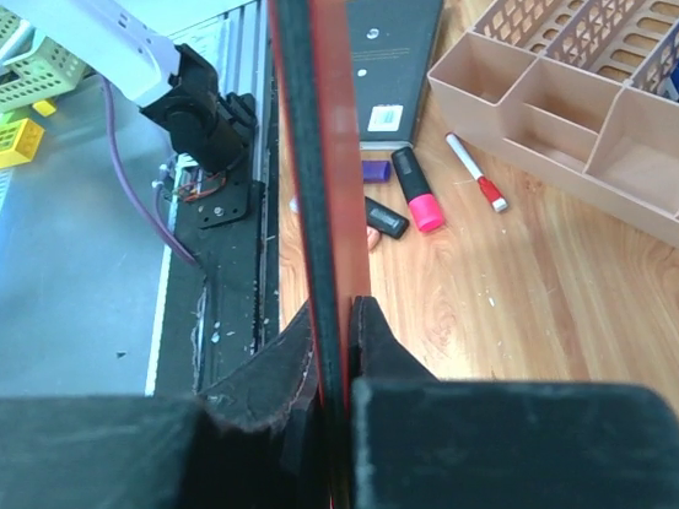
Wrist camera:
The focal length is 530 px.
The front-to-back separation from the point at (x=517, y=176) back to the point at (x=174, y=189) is 0.189m.
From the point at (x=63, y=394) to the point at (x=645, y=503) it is 0.691m.
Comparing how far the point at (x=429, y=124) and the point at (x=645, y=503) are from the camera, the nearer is the point at (x=645, y=503).
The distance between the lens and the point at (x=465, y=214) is 0.510m.
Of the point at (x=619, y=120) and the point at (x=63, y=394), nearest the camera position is the point at (x=619, y=120).
